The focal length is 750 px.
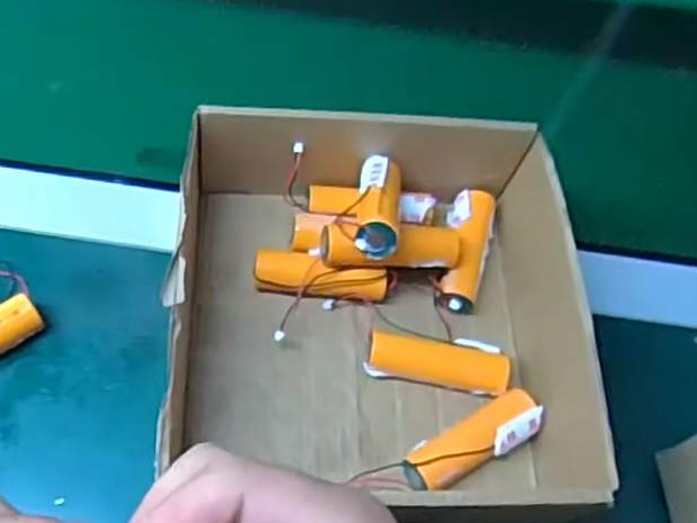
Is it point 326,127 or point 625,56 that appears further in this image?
point 625,56

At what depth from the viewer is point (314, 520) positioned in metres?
0.22

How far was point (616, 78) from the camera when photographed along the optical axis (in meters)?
0.95

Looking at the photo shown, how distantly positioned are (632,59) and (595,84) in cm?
6.3

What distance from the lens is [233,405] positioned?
0.38m

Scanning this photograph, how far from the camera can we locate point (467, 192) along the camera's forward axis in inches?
17.42

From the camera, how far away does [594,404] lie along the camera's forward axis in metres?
0.35

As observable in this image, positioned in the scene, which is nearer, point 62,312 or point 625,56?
point 62,312

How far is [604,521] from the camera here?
0.40m

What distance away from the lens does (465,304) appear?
412 mm

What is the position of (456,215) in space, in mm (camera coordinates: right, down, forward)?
(61, -26, 436)

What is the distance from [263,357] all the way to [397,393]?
72 millimetres

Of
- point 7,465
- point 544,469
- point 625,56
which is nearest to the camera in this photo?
point 7,465

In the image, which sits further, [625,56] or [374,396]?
[625,56]

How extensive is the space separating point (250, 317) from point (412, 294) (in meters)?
0.09

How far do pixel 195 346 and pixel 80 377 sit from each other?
0.06 m

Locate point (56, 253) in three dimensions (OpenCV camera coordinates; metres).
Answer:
(-0.164, -0.004, 0.406)

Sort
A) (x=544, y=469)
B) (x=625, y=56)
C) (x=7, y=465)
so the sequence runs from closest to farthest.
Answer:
(x=7, y=465), (x=544, y=469), (x=625, y=56)

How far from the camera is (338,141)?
0.41m

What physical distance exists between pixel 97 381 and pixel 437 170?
0.723ft

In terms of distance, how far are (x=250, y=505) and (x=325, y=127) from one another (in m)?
0.24

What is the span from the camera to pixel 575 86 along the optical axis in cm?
96.5

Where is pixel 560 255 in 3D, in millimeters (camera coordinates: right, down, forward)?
(104, -3, 385)
